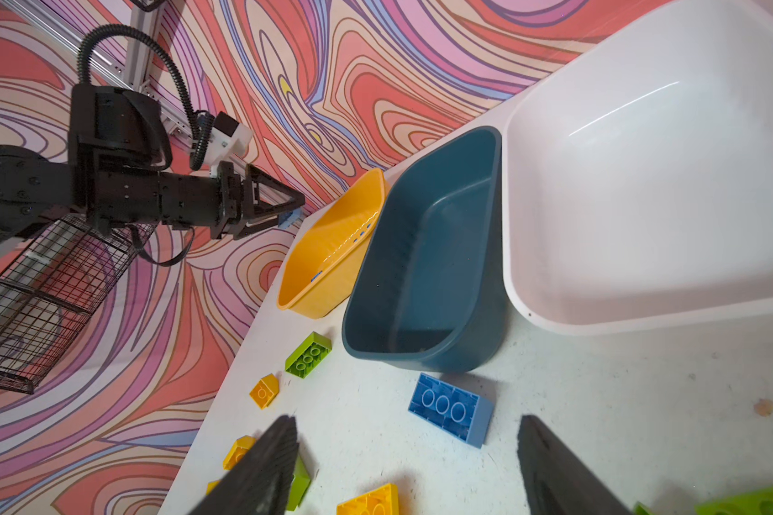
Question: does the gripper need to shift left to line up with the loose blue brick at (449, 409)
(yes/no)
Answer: No.

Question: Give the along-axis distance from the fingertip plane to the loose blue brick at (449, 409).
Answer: 0.101 m.

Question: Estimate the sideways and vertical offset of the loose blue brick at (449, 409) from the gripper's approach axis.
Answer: Right: 0.038 m and down: 0.118 m.

